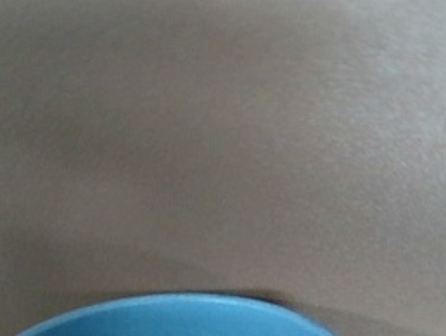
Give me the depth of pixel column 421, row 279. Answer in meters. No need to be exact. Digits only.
0.15
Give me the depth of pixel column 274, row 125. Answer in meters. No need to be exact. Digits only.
0.15
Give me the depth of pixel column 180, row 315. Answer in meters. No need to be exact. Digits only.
0.14
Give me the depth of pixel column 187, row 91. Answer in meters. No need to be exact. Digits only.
0.15
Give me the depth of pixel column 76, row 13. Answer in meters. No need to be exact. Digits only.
0.15
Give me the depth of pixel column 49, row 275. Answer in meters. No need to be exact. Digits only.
0.15
